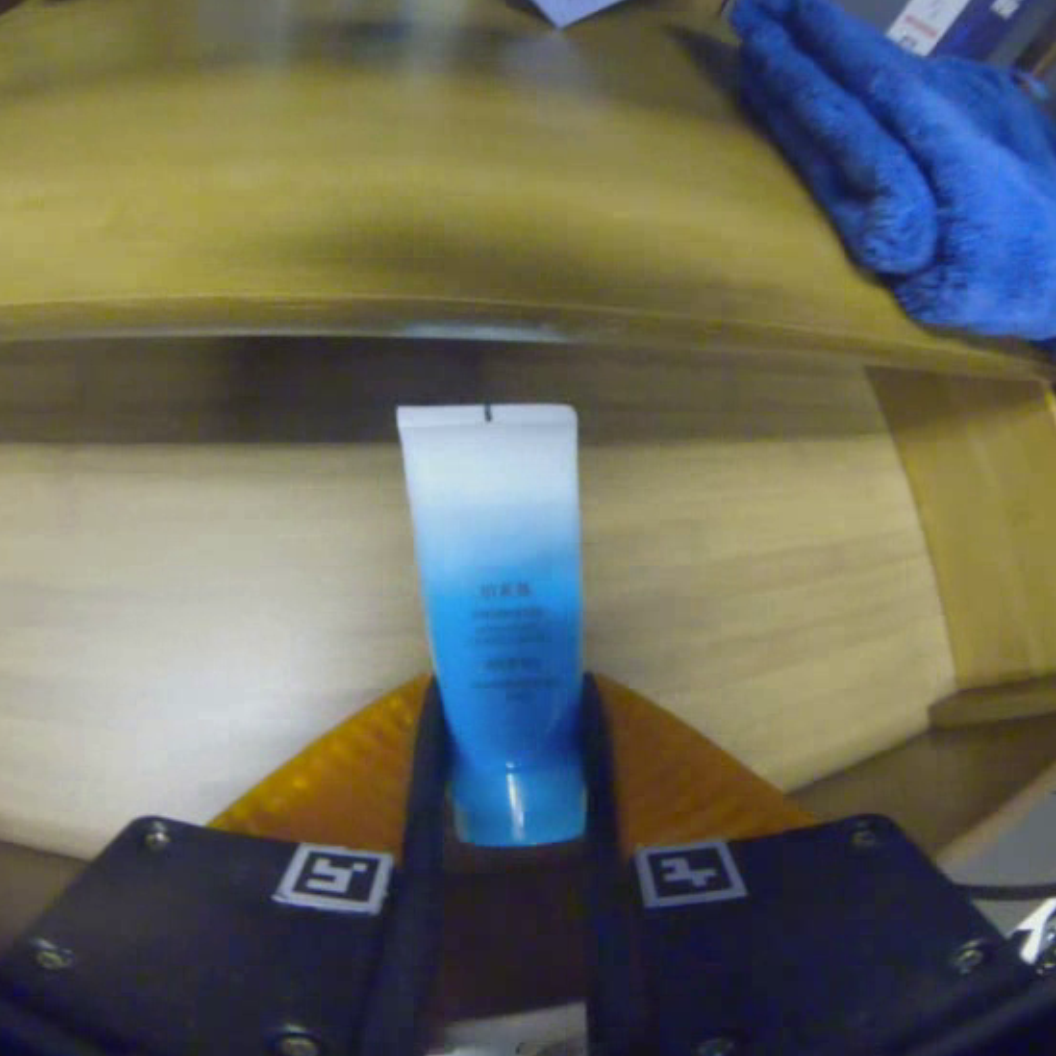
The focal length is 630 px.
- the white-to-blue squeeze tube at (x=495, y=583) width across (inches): 1.3
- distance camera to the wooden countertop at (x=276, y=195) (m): 0.128
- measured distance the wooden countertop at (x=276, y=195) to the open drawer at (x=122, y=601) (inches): 5.9
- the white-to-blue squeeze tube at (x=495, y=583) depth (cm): 12.7
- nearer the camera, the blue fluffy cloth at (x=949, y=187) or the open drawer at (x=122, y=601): blue fluffy cloth
